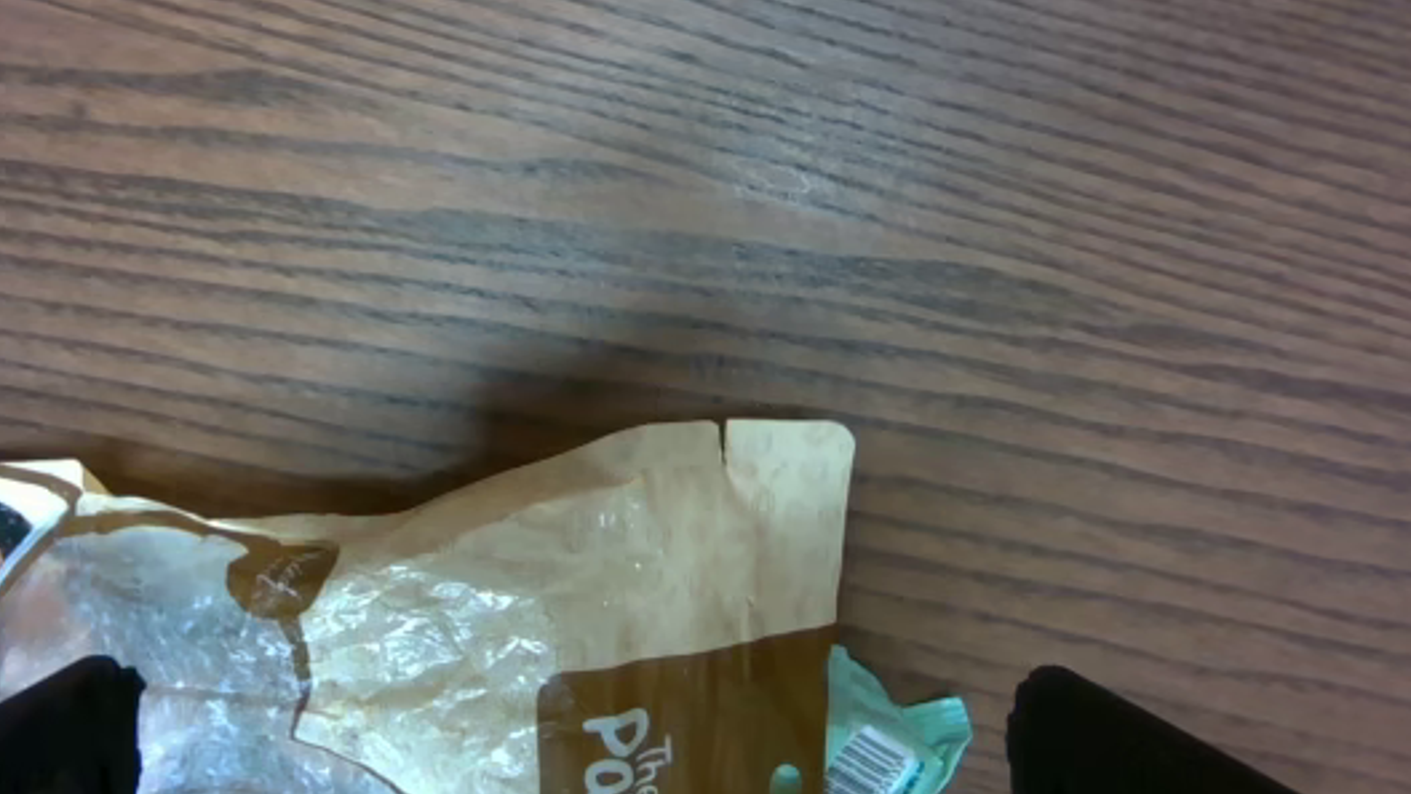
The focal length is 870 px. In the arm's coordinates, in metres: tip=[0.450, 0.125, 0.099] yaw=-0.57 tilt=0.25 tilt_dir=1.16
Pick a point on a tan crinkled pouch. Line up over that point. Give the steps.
Tan crinkled pouch: at (535, 648)
Where the gripper would land: (611, 518)
Gap right in the image ≈ -0.013 m
Gap up in the image ≈ -0.023 m
Image right, in the arm's axes = (cos(yaw), sin(yaw)) = (cos(-0.57), sin(-0.57)) = (0.842, -0.540)
Image up, in the arm's axes = (-sin(yaw), cos(yaw)) = (0.540, 0.842)
Move = gap right * image right + gap up * image up = -0.013 * (0.842, -0.540) + (-0.023) * (0.540, 0.842) = (-0.023, -0.012) m
Target = tip + move = (0.450, 0.125) + (-0.023, -0.012) = (0.427, 0.113) m
Distance to move = sqrt((-0.023)^2 + (-0.012)^2) = 0.026 m
Lined up already (within 0.02 m)? 0.026 >= 0.02, so no
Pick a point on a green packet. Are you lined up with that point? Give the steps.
Green packet: at (891, 744)
Where the gripper would land: (611, 518)
Gap right in the image ≈ 0.061 m
Gap up in the image ≈ -0.057 m
Image right, in the arm's axes = (cos(yaw), sin(yaw)) = (cos(-0.57), sin(-0.57)) = (0.842, -0.540)
Image up, in the arm's axes = (-sin(yaw), cos(yaw)) = (0.540, 0.842)
Move = gap right * image right + gap up * image up = 0.061 * (0.842, -0.540) + (-0.057) * (0.540, 0.842) = (0.021, -0.081) m
Target = tip + move = (0.450, 0.125) + (0.021, -0.081) = (0.471, 0.044) m
Distance to move = sqrt(0.021^2 + (-0.081)^2) = 0.084 m
Lined up (within 0.02 m)? 0.084 >= 0.02, so no
